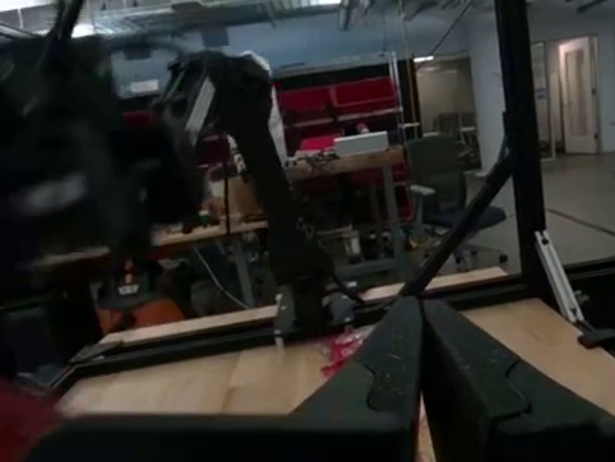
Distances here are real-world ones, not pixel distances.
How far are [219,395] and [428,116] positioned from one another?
4.657 m

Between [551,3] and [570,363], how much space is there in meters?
5.390

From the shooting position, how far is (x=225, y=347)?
2.631 feet

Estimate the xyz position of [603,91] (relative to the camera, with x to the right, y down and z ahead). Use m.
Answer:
(3.099, -1.469, 4.764)

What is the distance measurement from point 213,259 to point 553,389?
11.607ft

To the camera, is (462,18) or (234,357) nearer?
(234,357)

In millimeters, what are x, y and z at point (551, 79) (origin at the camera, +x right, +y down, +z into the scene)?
(2564, -1597, 4861)

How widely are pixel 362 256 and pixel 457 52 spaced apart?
2.798m

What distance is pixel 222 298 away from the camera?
341.0 centimetres

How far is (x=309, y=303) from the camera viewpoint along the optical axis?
2.603 ft

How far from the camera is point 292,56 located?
5241 mm

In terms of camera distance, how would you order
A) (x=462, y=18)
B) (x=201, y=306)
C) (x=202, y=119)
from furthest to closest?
(x=462, y=18) > (x=201, y=306) > (x=202, y=119)

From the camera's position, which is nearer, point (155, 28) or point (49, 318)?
point (49, 318)

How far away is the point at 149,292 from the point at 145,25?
328.2 centimetres

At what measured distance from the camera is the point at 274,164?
0.670 metres

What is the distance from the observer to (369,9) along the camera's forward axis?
5.029 metres

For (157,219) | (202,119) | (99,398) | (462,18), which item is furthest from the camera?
(462,18)

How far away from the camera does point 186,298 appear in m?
3.148

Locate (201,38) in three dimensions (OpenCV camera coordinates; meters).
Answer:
(-1.047, -1.935, 5.179)

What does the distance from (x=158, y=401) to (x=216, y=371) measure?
0.088 metres

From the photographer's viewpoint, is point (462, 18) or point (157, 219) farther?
point (462, 18)

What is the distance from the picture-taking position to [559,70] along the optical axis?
483.8 cm

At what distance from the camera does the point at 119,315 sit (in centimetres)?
294.6
